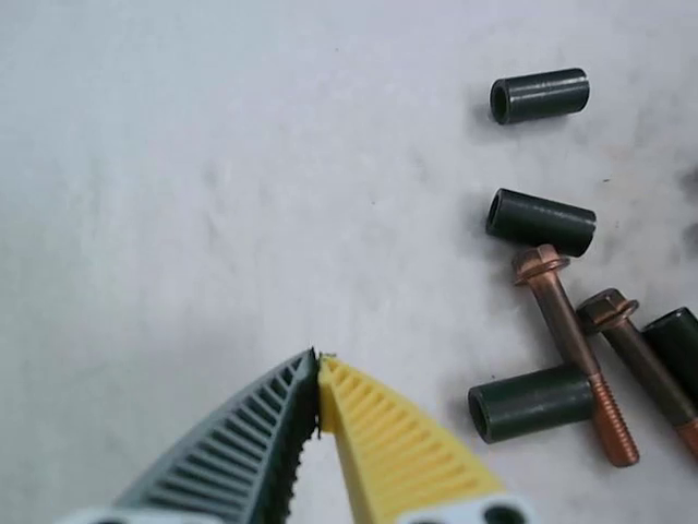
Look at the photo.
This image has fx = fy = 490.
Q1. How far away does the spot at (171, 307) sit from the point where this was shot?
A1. The camera is 17.2 centimetres from the spot at (171, 307).

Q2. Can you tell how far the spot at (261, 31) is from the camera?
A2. 21.2 centimetres or so.

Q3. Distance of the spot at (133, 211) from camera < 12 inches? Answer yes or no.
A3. Yes

